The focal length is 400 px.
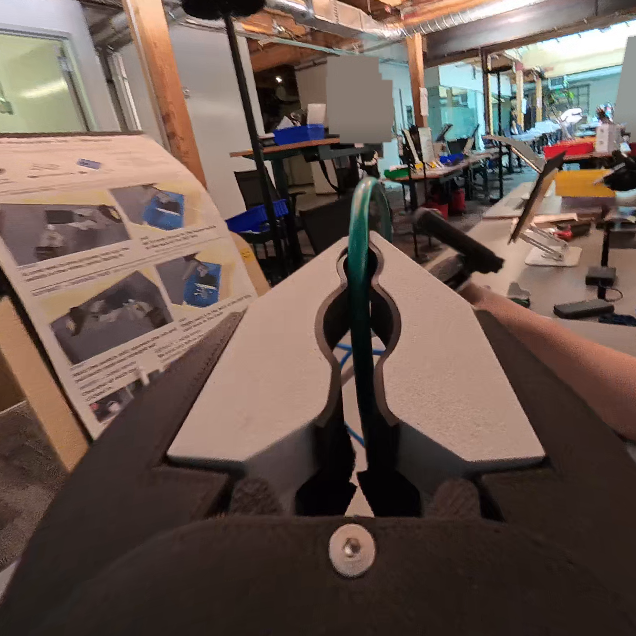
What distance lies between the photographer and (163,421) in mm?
77

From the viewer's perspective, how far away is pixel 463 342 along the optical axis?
8.5 cm

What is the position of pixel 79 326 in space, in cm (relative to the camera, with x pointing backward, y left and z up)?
(-48.7, 26.0, -0.3)

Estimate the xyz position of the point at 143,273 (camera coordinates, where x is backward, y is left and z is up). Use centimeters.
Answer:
(-54.4, 22.0, 6.4)

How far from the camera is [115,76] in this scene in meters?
4.240

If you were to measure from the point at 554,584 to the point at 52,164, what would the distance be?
0.653 metres

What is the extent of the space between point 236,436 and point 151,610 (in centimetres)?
2.5

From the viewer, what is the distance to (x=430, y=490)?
2.90 inches

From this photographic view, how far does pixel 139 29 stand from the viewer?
269.1 cm

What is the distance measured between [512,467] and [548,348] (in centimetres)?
50.7

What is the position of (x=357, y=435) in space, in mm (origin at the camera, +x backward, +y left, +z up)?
(-647, -69, -176)

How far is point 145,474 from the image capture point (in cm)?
7.0

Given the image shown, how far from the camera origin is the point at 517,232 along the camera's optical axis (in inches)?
47.82

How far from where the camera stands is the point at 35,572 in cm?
6.1

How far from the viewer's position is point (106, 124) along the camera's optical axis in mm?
3871
